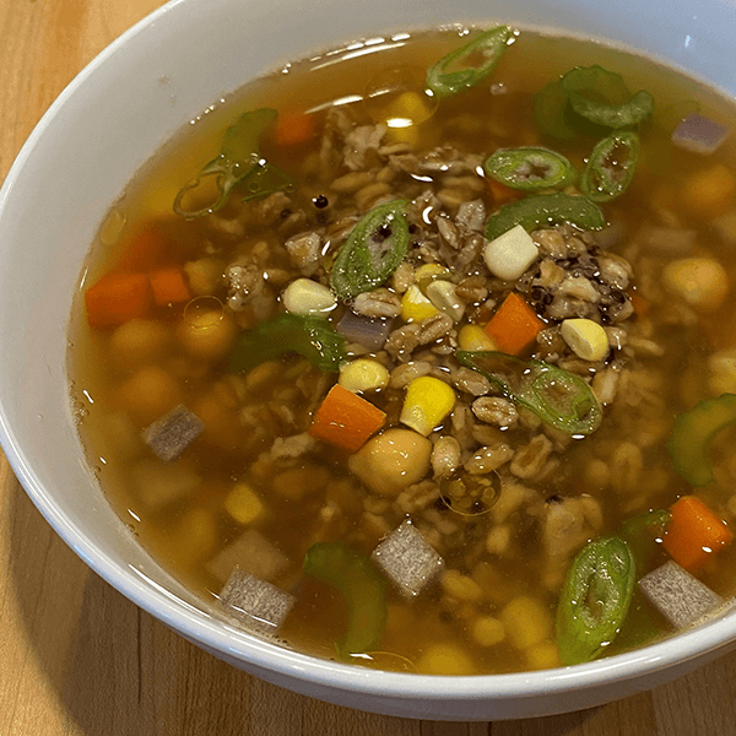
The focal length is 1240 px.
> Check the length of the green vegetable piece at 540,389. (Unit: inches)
1 inch.
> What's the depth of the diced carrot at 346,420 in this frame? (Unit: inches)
7 inches.
